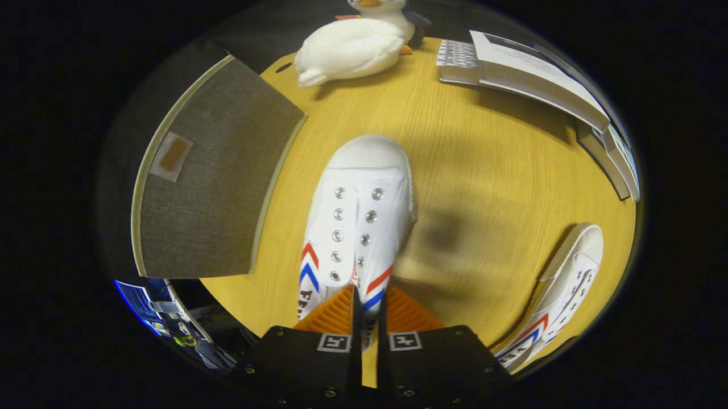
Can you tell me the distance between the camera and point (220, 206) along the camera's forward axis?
0.145 meters

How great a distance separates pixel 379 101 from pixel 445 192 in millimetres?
168

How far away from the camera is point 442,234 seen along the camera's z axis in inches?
6.82

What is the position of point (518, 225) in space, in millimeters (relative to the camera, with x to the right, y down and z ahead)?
(159, 16, 153)

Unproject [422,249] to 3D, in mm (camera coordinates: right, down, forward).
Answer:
(52, 42, 176)

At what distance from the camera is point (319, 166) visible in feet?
0.713

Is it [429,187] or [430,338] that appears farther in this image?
[429,187]

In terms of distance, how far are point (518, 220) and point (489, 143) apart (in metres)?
0.106

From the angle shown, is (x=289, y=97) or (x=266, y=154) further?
(x=289, y=97)

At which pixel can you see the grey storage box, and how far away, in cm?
(216,187), 13.4 cm

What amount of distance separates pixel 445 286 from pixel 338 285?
108 mm

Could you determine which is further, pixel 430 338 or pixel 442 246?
pixel 442 246

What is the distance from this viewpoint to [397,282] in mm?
176

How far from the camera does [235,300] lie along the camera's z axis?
23.5cm

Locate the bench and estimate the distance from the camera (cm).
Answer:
(483, 170), 17.1 cm

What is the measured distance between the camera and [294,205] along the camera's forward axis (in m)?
0.219

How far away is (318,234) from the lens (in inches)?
5.38

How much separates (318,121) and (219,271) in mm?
262

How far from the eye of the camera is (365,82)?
22.7 cm
